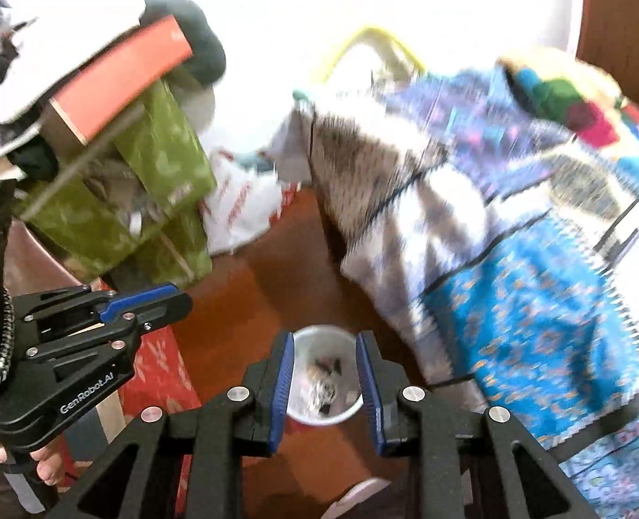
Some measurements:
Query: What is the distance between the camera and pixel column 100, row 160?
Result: ~39 centimetres
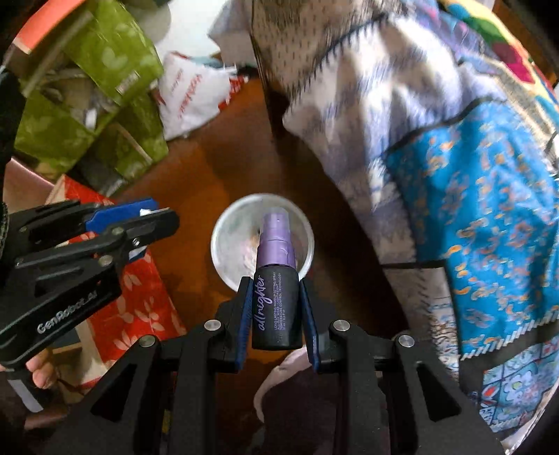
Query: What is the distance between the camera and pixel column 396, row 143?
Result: ~16 centimetres
